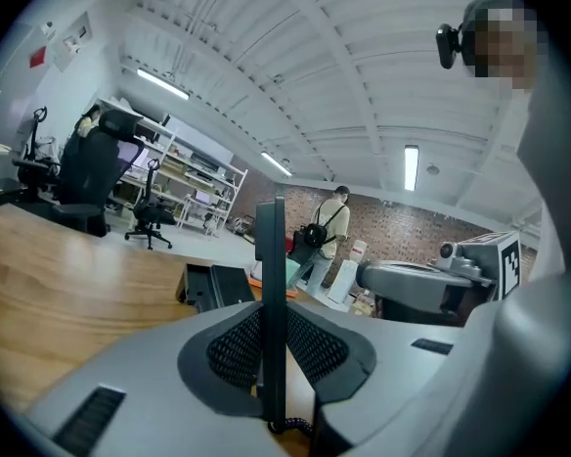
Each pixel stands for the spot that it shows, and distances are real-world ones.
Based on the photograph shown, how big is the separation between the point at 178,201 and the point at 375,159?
4.05m

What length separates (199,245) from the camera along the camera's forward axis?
2.57 metres

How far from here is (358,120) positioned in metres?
1.84

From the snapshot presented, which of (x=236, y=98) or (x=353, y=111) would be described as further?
(x=236, y=98)

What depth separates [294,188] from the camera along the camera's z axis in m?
4.81

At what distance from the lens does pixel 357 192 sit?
3.48 m

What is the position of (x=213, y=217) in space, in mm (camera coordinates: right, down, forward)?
(-1723, -252, 3296)

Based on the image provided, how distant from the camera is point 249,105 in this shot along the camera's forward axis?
91.15 inches

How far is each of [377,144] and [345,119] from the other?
0.66m

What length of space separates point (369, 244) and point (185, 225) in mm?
4267

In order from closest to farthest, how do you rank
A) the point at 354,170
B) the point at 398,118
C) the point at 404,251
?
the point at 398,118, the point at 404,251, the point at 354,170

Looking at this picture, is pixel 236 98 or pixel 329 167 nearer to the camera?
pixel 236 98

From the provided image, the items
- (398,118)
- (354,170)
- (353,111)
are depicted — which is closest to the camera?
(398,118)

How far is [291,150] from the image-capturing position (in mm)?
3546

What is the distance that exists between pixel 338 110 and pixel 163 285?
8.819ft

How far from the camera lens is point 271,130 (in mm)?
2998

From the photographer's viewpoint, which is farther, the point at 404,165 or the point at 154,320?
the point at 404,165

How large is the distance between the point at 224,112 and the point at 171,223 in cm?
287.4

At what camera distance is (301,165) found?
4.12 meters

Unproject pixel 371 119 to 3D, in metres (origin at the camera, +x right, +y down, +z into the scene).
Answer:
(1.205, -1.486, 1.596)

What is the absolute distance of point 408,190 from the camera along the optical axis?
2.73 meters

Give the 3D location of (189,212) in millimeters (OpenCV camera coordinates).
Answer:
(-2283, -359, 3088)

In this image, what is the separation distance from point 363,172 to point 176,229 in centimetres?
433.0
